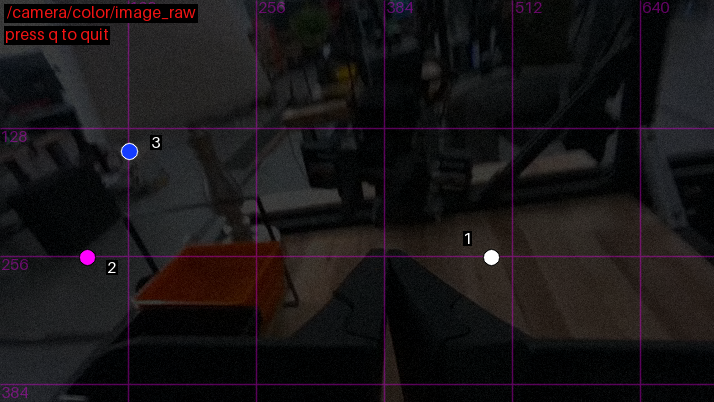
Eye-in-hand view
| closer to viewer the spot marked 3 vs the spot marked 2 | The spot marked 2 |
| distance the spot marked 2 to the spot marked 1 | 3236 mm |
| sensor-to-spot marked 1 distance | 530 mm |
